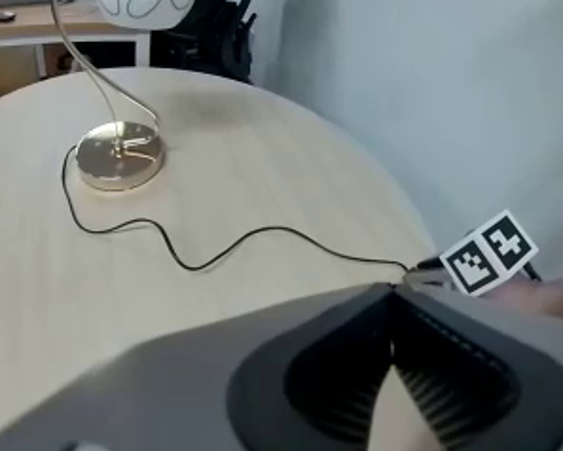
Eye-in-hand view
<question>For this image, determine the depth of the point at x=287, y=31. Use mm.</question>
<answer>about 1406 mm</answer>
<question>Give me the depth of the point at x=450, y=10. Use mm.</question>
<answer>about 579 mm</answer>
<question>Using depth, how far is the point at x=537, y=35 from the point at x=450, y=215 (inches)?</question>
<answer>about 24.0 in</answer>
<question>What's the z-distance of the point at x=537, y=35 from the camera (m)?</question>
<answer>about 0.396 m</answer>
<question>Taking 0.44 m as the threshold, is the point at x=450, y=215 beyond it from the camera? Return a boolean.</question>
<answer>true</answer>
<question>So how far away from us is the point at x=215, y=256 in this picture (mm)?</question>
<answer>about 434 mm</answer>
